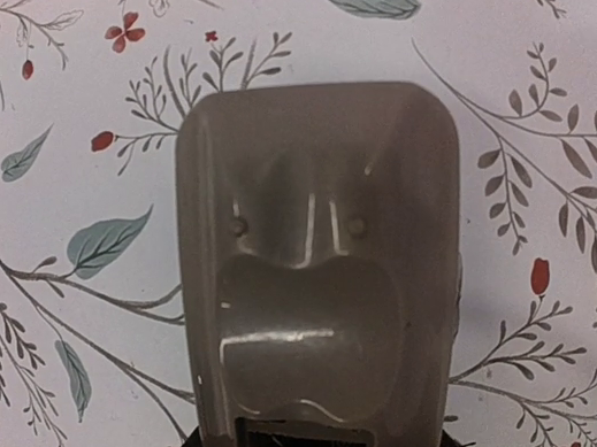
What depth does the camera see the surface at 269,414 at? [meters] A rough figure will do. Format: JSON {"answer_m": 0.06}
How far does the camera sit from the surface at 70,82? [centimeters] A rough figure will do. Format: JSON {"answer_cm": 11}
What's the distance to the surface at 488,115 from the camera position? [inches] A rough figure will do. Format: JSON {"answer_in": 4}
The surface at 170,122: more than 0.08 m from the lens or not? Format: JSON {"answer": true}
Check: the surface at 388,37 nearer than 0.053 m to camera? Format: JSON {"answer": false}
